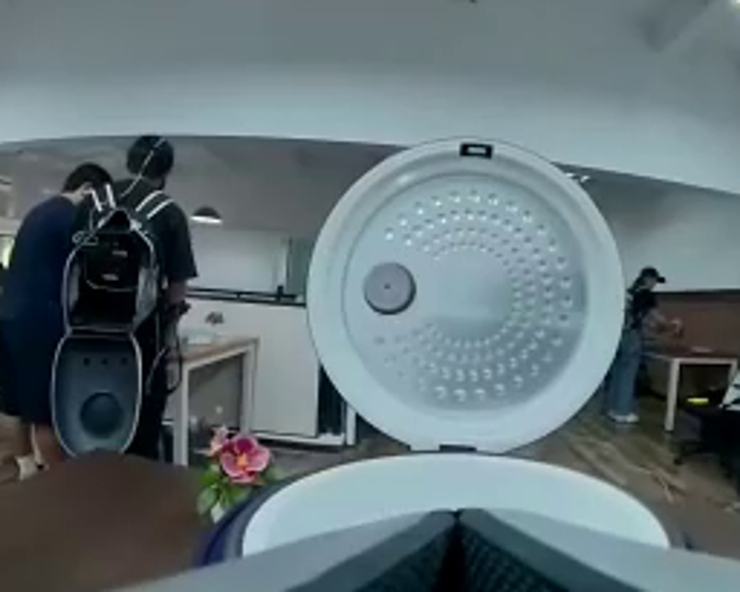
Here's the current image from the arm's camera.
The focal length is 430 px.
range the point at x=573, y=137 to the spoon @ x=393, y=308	not visible
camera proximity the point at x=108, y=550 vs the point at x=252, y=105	the point at x=108, y=550
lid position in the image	x=463, y=278
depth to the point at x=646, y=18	2.32 metres
